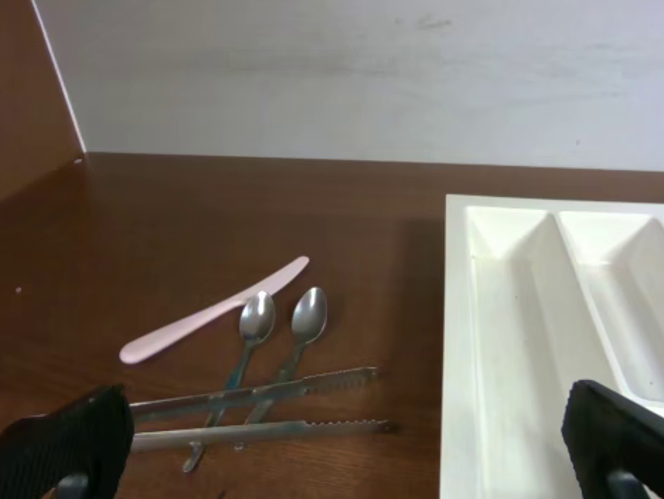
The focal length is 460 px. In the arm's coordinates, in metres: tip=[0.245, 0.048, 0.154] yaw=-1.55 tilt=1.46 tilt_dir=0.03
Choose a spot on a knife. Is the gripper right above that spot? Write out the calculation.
Knife: at (143, 348)
Spot straight below the gripper: below the image
Error right in the image ≈ -0.162 m
Error up in the image ≈ 0.186 m
Image right, in the arm's axes = (cos(yaw), sin(yaw)) = (cos(-1.55), sin(-1.55)) = (0.021, -1.000)
Image up, in the arm's axes = (-sin(yaw), cos(yaw)) = (1.000, 0.021)
Move = error right · image right + error up · image up = -0.162 · (0.021, -1.000) + 0.186 · (1.000, 0.021) = (0.183, 0.166) m
Goal = tip + move = (0.245, 0.048) + (0.183, 0.166) = (0.428, 0.214) m
Distance to move = √(0.183² + 0.166²) = 0.247 m
Lined up (within 0.02 m)? 0.247 ≥ 0.02, so no
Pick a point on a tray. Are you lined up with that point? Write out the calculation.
Tray: at (584, 298)
Spot straight below the gripper: below the image
Error right in the image ≈ 0.151 m
Error up in the image ≈ 0.177 m
Image right, in the arm's axes = (cos(yaw), sin(yaw)) = (cos(-1.55), sin(-1.55)) = (0.021, -1.000)
Image up, in the arm's axes = (-sin(yaw), cos(yaw)) = (1.000, 0.021)
Move = error right · image right + error up · image up = 0.151 · (0.021, -1.000) + 0.177 · (1.000, 0.021) = (0.180, -0.147) m
Goal = tip + move = (0.245, 0.048) + (0.180, -0.147) = (0.425, -0.099) m
Distance to move = √(0.180² + (-0.147)²) = 0.232 m
Lined up (within 0.02 m)? 0.232 ≥ 0.02, so no
